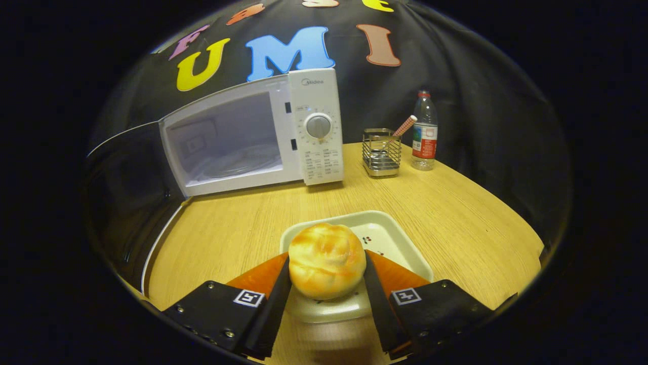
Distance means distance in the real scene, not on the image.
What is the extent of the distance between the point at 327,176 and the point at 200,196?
0.336 m

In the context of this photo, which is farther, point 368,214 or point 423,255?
point 368,214

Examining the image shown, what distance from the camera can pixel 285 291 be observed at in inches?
3.64

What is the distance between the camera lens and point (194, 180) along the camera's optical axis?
0.930 ft

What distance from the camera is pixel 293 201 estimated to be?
0.296 meters

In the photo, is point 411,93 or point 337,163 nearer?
point 337,163

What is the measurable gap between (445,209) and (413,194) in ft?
0.232

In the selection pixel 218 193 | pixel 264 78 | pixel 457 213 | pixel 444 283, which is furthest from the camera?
pixel 218 193

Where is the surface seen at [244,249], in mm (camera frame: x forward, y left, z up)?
(196, 117, -96)

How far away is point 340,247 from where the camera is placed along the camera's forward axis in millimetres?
115

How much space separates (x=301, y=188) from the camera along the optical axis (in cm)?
33.8

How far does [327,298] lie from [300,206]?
0.648 ft

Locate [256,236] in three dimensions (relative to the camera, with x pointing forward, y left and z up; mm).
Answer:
(219, 105, -80)

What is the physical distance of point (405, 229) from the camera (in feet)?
0.680

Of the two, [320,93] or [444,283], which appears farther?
[320,93]

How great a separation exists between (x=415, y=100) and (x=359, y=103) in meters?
0.234

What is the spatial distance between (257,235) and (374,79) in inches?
25.41

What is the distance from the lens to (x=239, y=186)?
0.982 feet

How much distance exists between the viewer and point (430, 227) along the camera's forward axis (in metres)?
0.203

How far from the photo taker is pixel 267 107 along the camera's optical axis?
0.724 feet

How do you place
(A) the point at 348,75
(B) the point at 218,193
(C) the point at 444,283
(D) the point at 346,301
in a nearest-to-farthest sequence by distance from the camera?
1. (C) the point at 444,283
2. (D) the point at 346,301
3. (B) the point at 218,193
4. (A) the point at 348,75

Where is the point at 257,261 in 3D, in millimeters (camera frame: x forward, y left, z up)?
(177, 88, -105)

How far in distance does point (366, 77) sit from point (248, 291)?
0.681m
